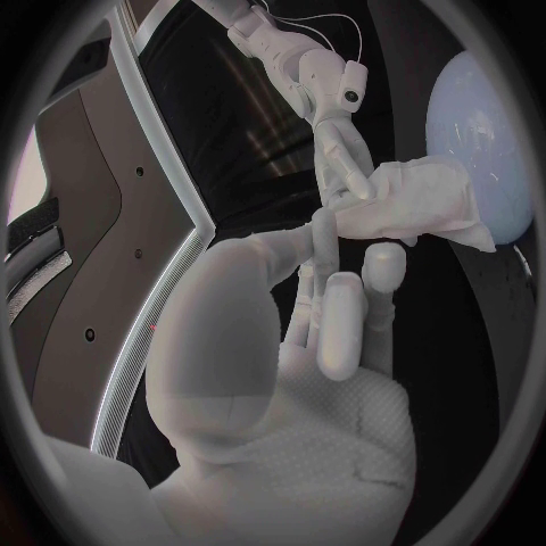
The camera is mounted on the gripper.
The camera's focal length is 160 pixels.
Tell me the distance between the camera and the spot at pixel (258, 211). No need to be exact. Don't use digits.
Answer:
One thousand three hundred fifty millimetres.
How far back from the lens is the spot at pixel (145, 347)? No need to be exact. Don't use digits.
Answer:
Eight hundred seventy-four millimetres.
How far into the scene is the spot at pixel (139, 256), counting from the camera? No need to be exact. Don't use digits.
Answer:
Eight hundred ninety-two millimetres.
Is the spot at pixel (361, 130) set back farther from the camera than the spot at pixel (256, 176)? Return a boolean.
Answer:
False
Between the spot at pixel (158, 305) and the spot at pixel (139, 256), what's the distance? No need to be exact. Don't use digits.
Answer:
Three hundred forty-two millimetres.
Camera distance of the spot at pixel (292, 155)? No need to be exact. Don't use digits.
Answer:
One thousand forty-one millimetres.
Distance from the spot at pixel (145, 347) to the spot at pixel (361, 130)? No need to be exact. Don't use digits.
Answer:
One thousand nine hundred twenty-nine millimetres.
